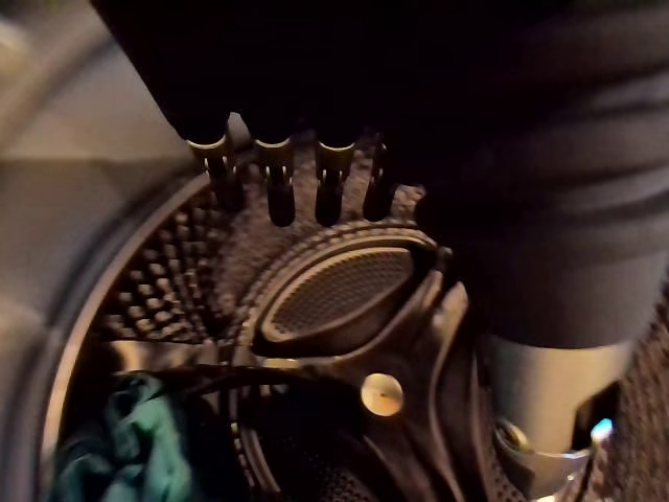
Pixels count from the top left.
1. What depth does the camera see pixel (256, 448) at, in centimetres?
12.2 cm
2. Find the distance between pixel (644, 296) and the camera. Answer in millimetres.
56 mm
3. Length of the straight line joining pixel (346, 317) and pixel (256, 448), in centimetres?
6.0 cm
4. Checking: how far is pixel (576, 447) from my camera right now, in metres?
0.076 m
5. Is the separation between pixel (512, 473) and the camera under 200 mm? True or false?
True
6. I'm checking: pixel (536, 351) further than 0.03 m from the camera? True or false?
True
